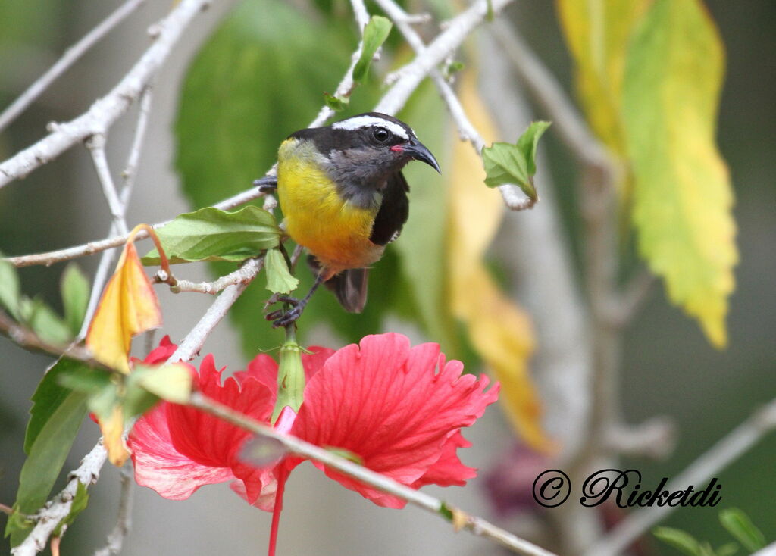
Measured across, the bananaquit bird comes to 46 mm.
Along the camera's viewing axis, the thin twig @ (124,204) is 357 mm out.
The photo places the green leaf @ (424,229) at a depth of 475 mm.
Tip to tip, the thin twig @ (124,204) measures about 71 mm.
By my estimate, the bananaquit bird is 408 mm from the camera.
